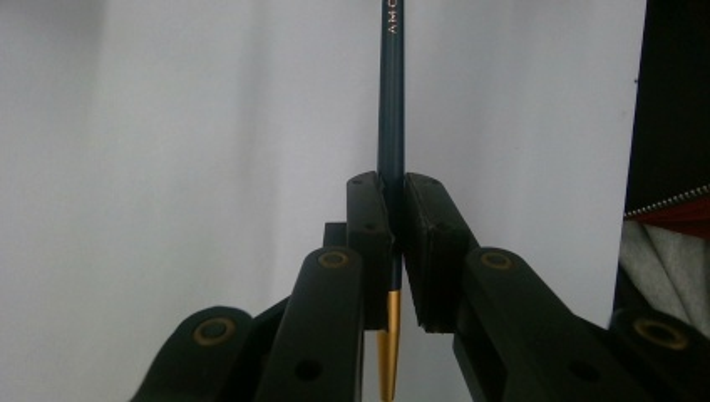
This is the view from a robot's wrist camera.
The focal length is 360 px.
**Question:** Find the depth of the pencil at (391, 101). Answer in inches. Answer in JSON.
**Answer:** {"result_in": 3.6}

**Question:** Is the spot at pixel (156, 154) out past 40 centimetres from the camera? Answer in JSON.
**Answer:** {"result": false}

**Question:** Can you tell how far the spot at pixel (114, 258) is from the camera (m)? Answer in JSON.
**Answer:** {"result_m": 0.167}

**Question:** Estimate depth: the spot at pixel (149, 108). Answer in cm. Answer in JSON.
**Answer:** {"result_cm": 16.6}

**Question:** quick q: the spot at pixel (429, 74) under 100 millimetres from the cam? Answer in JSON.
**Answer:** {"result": false}

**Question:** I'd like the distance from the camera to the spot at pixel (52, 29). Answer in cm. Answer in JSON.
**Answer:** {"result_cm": 15.9}

